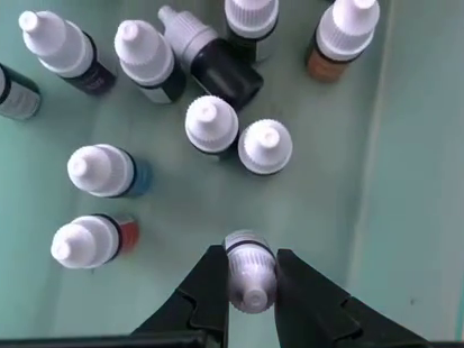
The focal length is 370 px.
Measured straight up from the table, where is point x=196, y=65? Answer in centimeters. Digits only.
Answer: 1.6
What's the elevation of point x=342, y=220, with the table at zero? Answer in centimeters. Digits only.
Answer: 0.0
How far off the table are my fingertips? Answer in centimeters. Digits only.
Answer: 4.3
